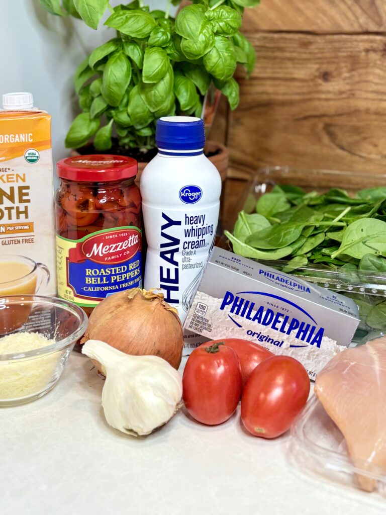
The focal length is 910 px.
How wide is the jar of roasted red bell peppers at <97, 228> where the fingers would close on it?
6.6 cm
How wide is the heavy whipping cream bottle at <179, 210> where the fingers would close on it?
6.0 cm
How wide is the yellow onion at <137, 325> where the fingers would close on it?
7.0 cm
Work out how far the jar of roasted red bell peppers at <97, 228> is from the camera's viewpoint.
71.8 cm
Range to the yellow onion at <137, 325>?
67.4 cm
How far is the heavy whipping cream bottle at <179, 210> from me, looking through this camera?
71.3 cm
